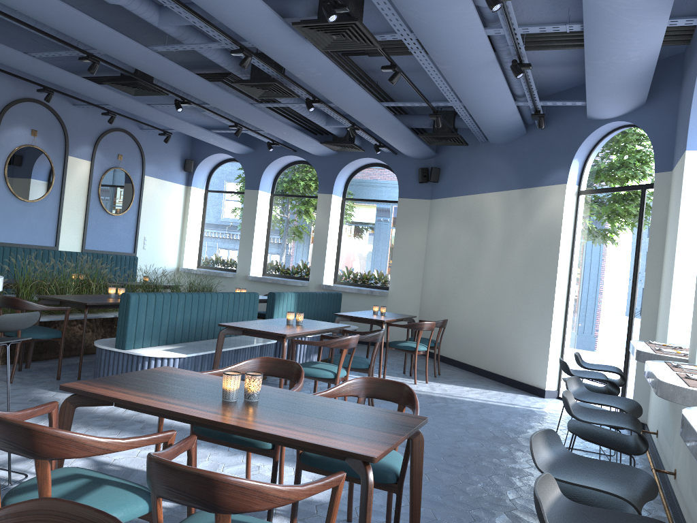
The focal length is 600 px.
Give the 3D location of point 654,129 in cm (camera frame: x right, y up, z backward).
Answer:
(324, 140, -638)

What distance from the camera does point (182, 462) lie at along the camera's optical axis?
155 inches

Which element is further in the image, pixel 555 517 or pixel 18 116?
pixel 18 116

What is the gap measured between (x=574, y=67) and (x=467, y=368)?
14.6 feet

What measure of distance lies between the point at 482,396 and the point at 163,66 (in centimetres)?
533

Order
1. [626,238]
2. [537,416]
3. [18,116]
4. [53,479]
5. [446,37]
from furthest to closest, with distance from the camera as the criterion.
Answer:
[18,116] → [626,238] → [537,416] → [446,37] → [53,479]

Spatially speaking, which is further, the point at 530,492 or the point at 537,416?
the point at 537,416

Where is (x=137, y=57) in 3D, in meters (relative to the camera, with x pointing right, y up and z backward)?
(-2.28, 2.21, -6.54)

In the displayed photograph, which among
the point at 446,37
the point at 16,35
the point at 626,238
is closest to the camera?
the point at 446,37

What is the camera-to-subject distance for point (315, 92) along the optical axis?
9.02 metres

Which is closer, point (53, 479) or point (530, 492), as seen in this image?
point (53, 479)

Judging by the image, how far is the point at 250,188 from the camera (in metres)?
12.0

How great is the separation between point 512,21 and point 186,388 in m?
3.89

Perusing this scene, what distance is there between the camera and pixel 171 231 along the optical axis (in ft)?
40.1

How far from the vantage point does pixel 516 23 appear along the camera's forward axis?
4.91m

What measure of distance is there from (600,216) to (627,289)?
98 cm

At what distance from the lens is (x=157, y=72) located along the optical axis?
6.98 meters

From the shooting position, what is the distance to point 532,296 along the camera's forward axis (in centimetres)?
789

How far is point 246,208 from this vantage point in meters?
12.0

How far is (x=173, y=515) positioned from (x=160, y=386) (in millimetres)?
857

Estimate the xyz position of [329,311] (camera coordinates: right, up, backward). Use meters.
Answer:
(-0.30, -0.77, -9.27)

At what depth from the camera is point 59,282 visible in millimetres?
7382

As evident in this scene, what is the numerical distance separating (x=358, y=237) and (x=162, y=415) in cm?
915
